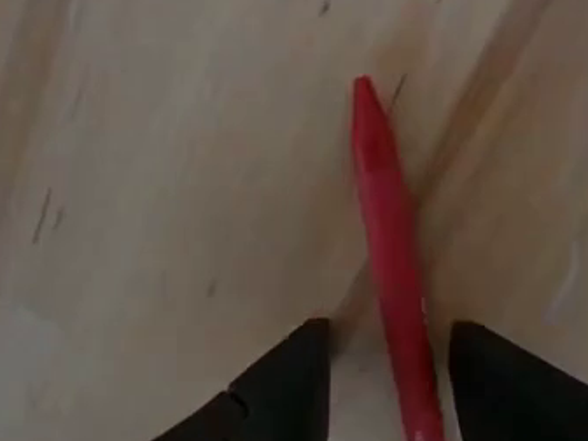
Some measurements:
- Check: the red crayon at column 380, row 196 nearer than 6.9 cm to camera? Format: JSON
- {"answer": false}
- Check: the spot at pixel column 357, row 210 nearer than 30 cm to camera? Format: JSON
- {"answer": true}
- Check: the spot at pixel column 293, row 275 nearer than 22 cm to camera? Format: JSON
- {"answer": true}
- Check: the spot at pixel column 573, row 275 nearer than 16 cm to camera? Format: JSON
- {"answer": true}
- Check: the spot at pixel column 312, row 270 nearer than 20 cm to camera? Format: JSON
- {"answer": true}
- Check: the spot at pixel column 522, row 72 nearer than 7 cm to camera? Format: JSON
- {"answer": false}
